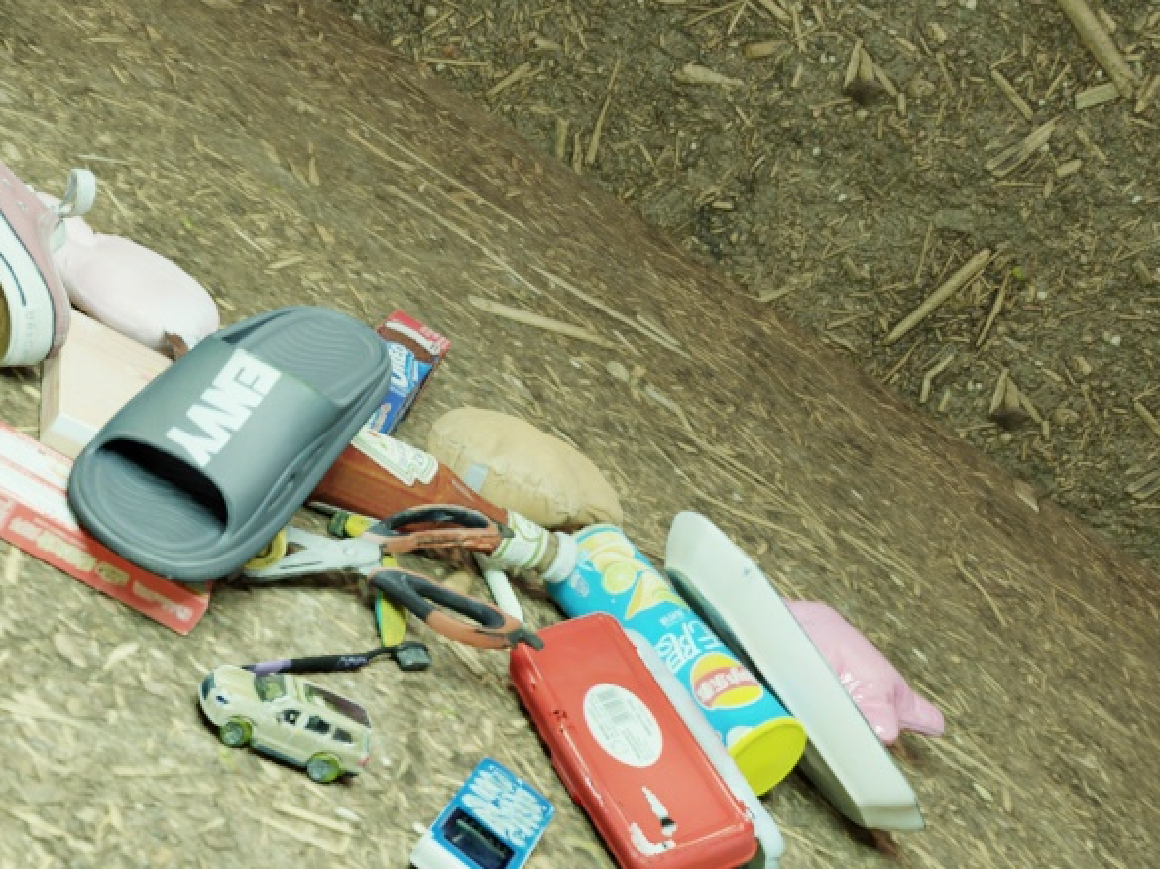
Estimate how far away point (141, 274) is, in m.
1.212
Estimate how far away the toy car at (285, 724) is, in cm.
89.6
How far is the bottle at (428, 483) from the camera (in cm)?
120.2
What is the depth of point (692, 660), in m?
1.181
